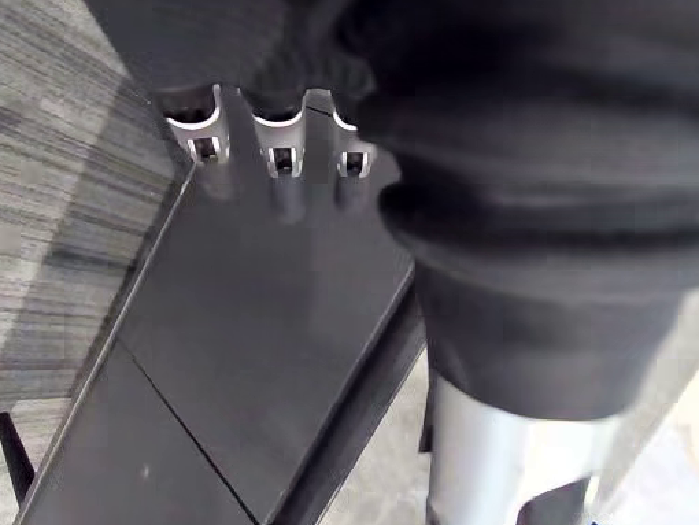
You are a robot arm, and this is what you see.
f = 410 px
Does the surface at 347,435 sit beyond the 20 inches mark from the camera? Return a boolean.
Answer:
false
Determine the distance from the surface at 195,373 to the surface at 36,400.
Answer:
21.9 inches
closer to camera: the surface at 36,400 or the surface at 658,310?
Answer:
the surface at 658,310
Can you measure the surface at 658,310 to the surface at 347,435?
Answer:
12.1 inches
Given the surface at 366,262 and the surface at 195,373, return the one closer to the camera.
Answer:
the surface at 366,262
what is distance of the surface at 555,352 to the camera
Answer:
2.5 inches
